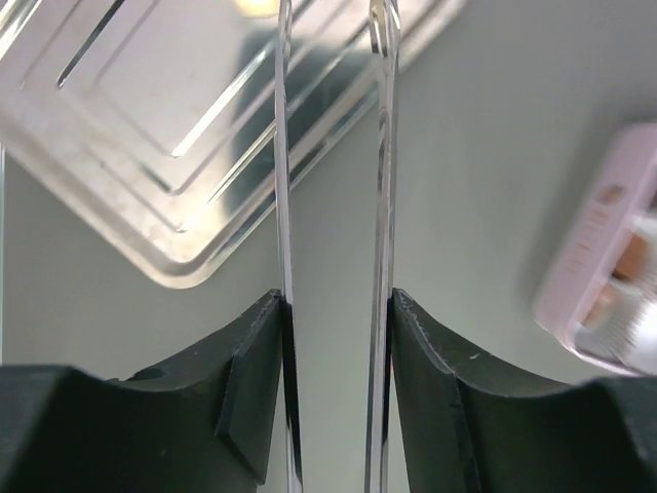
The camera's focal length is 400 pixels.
Q: Find the distance between the spot at [567, 108] and the camera. Roughly is fine.
A: approx. 31 centimetres
Q: hey which is further back, the spot at [594, 273] or the tray seen at [123, 154]
A: the tray seen at [123, 154]
Q: Could you estimate how far the spot at [101, 240] is from the camera? Roughly is fine.
A: approx. 35 centimetres
Q: How far away does the tweezers seen at [383, 165] sit from the point where this was shot? Roughly is fine.
A: approx. 32 centimetres
Q: How far does the camera sit from the spot at [590, 167]? Roughly is fine.
A: approx. 32 centimetres
Q: How far into the scene is the spot at [400, 69], counting from the camera? Roughly is fine.
A: approx. 30 centimetres
Q: Camera-to-spot at [621, 271] range? Roughly is fine.
A: approx. 31 centimetres
